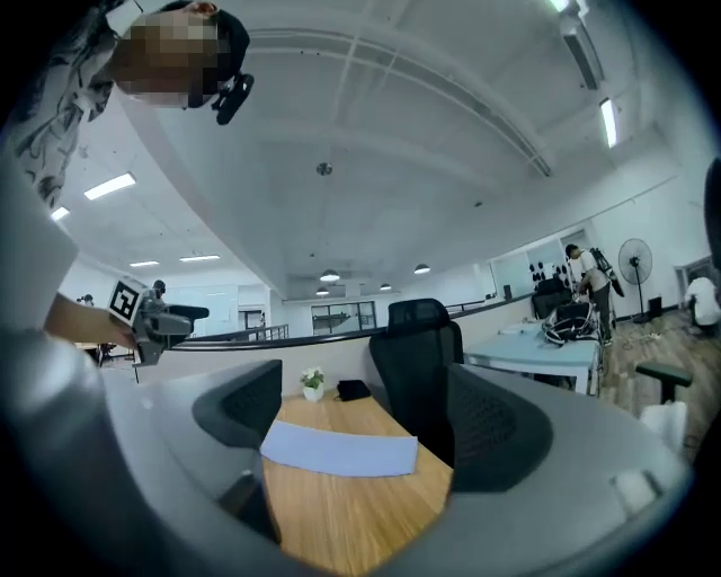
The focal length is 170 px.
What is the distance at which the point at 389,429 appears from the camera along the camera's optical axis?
39.7 centimetres

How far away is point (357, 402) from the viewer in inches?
23.22

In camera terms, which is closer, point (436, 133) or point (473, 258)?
point (436, 133)

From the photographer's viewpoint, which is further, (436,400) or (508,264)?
(508,264)

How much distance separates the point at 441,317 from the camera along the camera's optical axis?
32.78 inches

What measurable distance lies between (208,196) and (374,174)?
2.581 meters

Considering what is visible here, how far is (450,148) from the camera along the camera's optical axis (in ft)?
7.339

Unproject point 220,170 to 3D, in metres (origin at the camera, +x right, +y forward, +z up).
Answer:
(-1.367, 1.213, 1.085)

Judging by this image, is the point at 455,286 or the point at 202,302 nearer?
the point at 202,302

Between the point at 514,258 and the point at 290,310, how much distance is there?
8.446m

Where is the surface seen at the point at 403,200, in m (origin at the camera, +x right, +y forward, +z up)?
(0.975, 3.503, 1.799)

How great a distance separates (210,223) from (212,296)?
13.710 ft

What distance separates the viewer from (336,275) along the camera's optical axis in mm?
4420

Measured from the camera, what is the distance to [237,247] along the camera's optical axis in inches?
80.76

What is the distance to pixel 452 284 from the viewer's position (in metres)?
5.585

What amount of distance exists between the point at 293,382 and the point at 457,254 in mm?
5743

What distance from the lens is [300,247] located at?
489.7 centimetres

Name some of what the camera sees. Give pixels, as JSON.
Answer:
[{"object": "sleeve", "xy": [338, 452]}]
